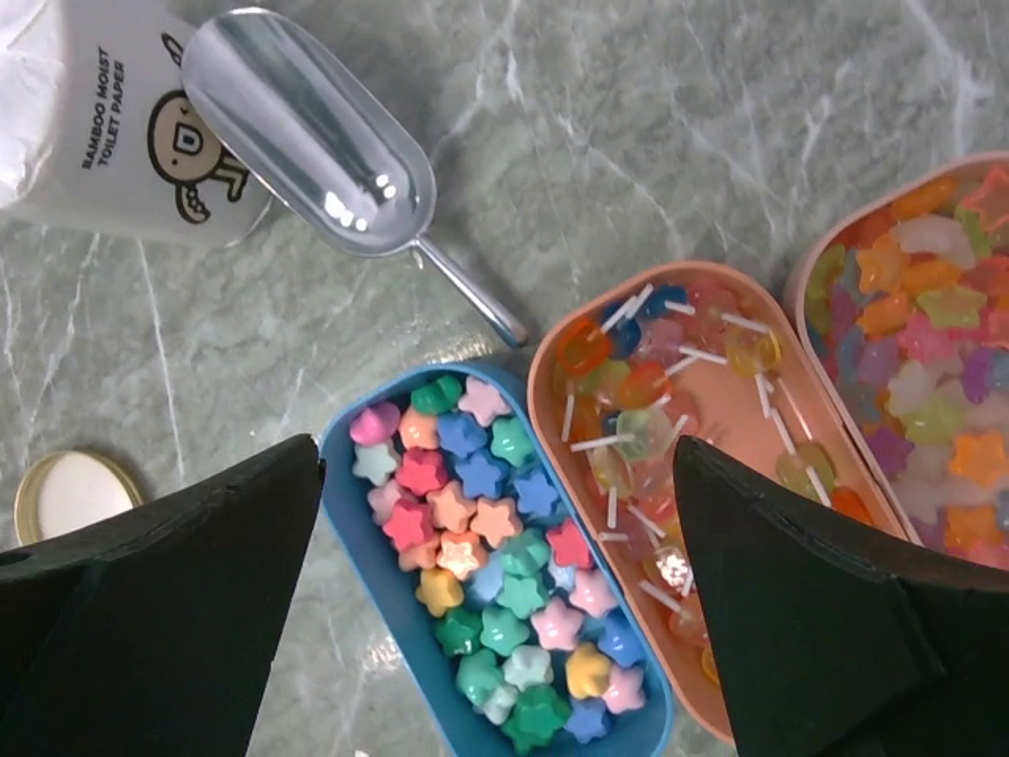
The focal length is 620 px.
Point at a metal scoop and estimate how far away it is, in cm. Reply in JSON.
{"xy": [316, 134], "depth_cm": 25.6}
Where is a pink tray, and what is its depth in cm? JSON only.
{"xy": [796, 450], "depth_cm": 25.4}
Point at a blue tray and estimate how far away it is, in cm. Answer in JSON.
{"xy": [398, 631], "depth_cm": 27.4}
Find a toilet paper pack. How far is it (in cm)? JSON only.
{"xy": [95, 111], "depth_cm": 21.3}
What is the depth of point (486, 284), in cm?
28.9
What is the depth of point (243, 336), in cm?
32.1
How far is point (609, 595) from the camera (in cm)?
27.0
